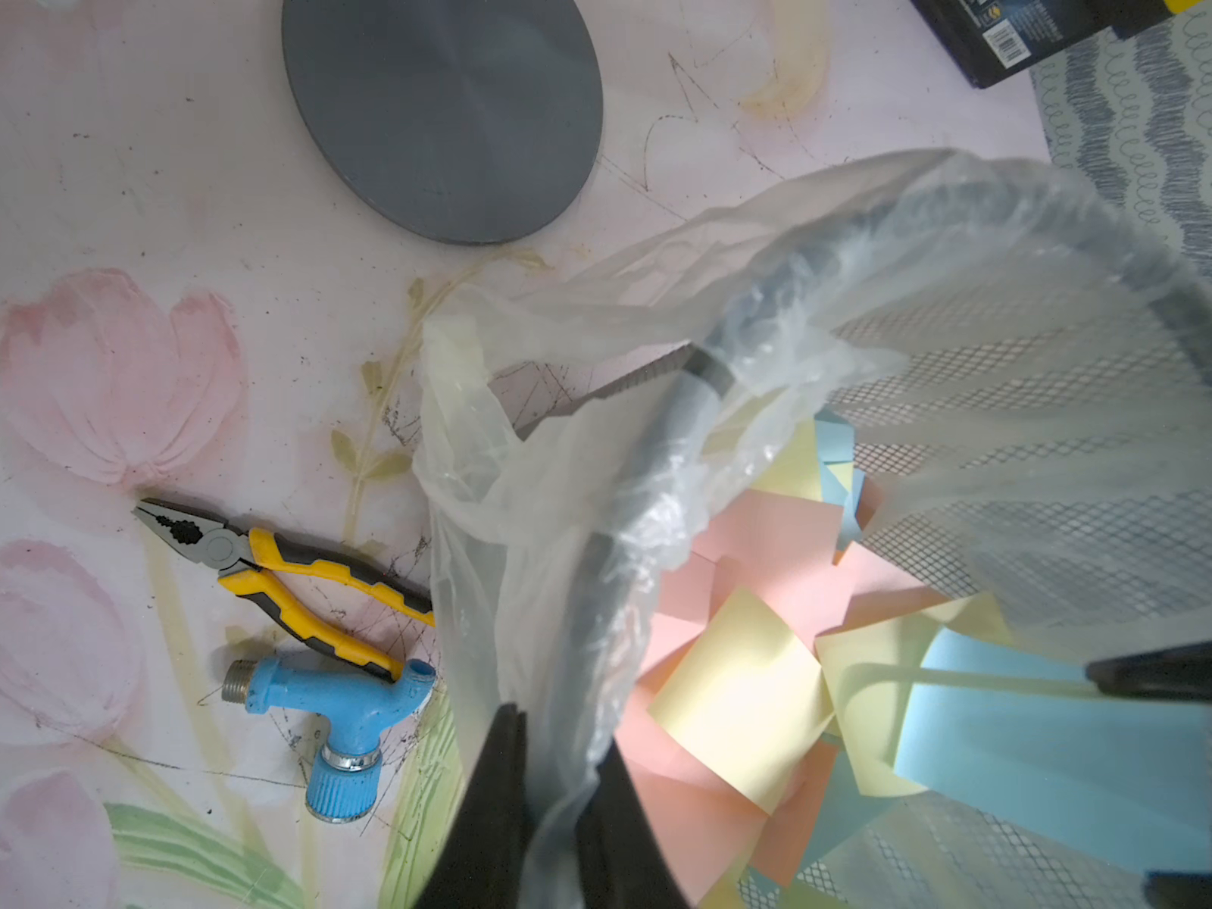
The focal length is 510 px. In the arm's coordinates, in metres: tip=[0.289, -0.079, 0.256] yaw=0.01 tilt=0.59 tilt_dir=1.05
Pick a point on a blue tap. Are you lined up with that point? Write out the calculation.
Blue tap: pixel (333, 716)
Spot straight below the gripper: (434, 555)
Error right in the picture ≈ -0.052 m
Error up in the picture ≈ -0.085 m
Picture right, in the arm's axes = (cos(yaw), sin(yaw)) = (cos(0.01), sin(0.01)) = (1.000, 0.010)
Picture up, in the arm's axes = (-sin(yaw), cos(yaw)) = (-0.010, 1.000)
Move = error right * picture right + error up * picture up = -0.052 * (1.000, 0.010) + (-0.085) * (-0.010, 1.000) = (-0.051, -0.086) m
Target = tip + move = (0.289, -0.079) + (-0.051, -0.086) = (0.238, -0.165) m
Distance to move = sqrt((-0.051)^2 + (-0.086)^2) = 0.100 m
Lined up (within 0.02 m)? 0.100 >= 0.02, so no
